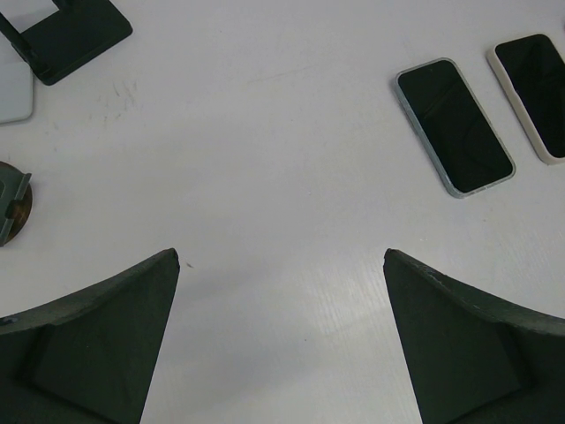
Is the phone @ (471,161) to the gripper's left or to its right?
Right

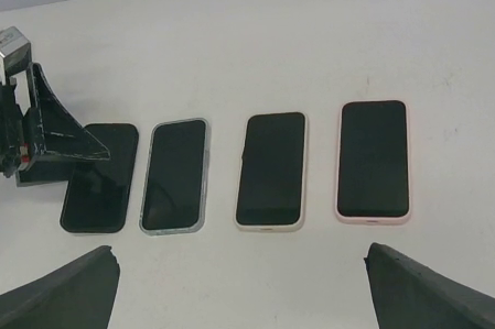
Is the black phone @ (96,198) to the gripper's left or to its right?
Left

